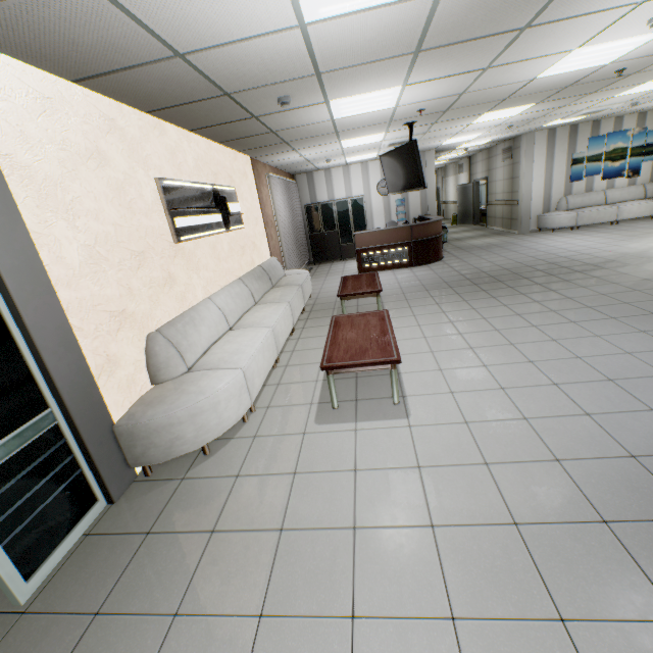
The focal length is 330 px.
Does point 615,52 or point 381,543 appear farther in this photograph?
point 615,52

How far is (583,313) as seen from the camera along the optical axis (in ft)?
15.5

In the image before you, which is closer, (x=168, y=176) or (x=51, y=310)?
(x=51, y=310)

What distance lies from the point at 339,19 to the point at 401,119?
4093 mm

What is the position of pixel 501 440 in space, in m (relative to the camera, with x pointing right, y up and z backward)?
(1.44, -0.94, -2.69)

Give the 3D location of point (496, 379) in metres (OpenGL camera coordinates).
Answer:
(1.83, -0.57, -3.52)

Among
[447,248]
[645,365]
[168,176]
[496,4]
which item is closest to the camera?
[496,4]

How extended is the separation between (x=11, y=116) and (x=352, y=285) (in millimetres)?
4889

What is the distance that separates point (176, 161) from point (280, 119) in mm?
1636

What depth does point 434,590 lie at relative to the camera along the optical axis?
175 cm

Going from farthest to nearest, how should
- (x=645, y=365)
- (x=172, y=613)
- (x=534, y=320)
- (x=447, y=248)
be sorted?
(x=447, y=248) → (x=534, y=320) → (x=645, y=365) → (x=172, y=613)

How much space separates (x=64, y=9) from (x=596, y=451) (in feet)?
14.8

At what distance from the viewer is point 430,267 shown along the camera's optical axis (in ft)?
29.9

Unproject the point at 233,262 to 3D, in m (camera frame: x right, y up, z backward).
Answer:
(-1.63, 1.11, -5.68)

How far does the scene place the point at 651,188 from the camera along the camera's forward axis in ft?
35.9

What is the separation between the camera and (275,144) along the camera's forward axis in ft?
20.9

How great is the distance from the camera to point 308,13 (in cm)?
231

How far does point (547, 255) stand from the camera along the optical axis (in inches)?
328

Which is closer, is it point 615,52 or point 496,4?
point 496,4

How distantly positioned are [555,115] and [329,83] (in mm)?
7970

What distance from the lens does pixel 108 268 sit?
9.60 feet

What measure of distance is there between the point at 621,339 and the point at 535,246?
678 centimetres

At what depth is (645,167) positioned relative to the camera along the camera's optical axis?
35.9ft
